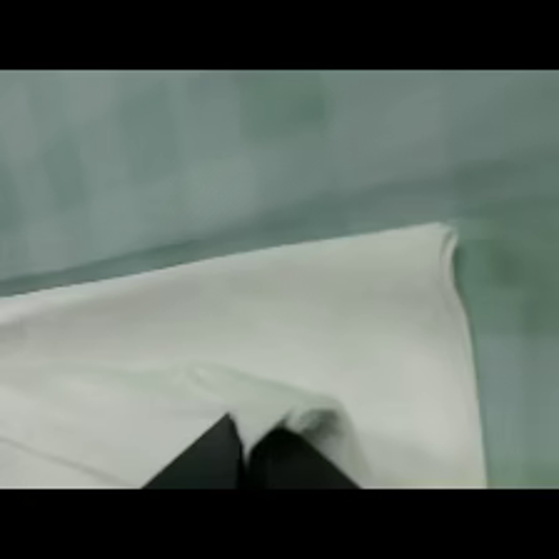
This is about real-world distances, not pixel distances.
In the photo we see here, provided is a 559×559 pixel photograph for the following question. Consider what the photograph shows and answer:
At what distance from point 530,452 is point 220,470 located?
10.9 cm

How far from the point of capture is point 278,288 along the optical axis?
0.24m

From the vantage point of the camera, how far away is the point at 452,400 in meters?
0.20

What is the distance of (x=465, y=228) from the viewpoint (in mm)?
184

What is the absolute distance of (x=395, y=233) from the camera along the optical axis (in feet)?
0.66

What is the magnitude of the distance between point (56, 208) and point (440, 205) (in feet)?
0.78

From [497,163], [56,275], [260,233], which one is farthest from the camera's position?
[56,275]

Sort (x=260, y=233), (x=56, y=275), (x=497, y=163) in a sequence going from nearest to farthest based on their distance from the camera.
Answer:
(x=497, y=163) < (x=260, y=233) < (x=56, y=275)

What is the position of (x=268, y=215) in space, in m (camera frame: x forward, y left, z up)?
(0.238, -0.011, 0.039)

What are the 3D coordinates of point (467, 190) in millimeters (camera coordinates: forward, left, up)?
(181, -71, 38)

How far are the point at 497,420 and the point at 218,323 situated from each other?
0.405 ft

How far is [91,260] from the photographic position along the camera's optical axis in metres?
0.33

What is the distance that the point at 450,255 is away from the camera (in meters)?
0.19

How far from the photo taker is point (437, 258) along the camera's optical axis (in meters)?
0.19

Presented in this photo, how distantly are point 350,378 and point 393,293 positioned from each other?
0.04 meters

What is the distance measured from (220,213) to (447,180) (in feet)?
0.34

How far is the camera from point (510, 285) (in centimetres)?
17.9

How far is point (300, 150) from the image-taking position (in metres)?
0.22

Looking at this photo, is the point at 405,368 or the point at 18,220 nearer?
the point at 405,368

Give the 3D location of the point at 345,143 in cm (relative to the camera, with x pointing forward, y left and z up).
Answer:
(20.6, -3.7, 6.0)

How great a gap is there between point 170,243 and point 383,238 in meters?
0.12

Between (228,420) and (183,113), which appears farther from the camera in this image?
(183,113)

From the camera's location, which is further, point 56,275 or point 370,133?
point 56,275
